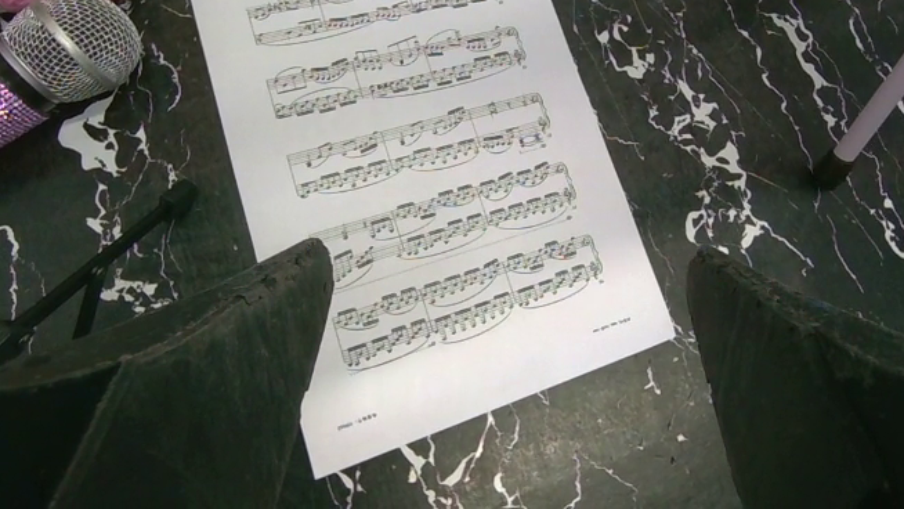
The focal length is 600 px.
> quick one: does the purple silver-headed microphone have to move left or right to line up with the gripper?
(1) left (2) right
2
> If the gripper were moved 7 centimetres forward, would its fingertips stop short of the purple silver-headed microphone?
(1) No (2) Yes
2
